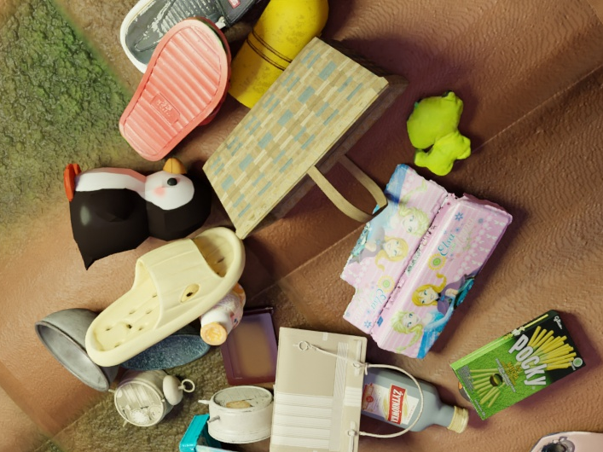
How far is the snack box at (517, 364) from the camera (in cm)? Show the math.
Opposite edges: (461, 394), (570, 336)
True size ≈ 16.1 cm
Apparent size = √((570 − 461)² + (394 − 336)²) = 123 px
Focal length ≈ 780 px
Distance = focal length × true size / apparent size = 780 × 16.1 / 123 = 102.1 cm
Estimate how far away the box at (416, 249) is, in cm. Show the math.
Opposite edges: (466, 195), (384, 350)
True size ≈ 22.7 cm
Apparent size = √((466 − 384)² + (350 − 195)²) = 175 px
Distance = focal length × true size / apparent size = 780 × 22.7 / 175 = 101.2 cm
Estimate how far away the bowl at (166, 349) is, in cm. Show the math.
Opposite edges: (125, 368), (195, 327)
True size ≈ 11.9 cm
Apparent size = √((195 − 125)² + (368 − 327)²) = 81 px
Distance = focal length × true size / apparent size = 780 × 11.9 / 81 = 114.6 cm
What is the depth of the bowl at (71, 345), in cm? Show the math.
Opposite edges: (67, 308), (101, 391)
True size ≈ 13.3 cm
Apparent size = √((101 − 67)² + (391 − 308)²) = 90 px
Distance = focal length × true size / apparent size = 780 × 13.3 / 90 = 115.3 cm
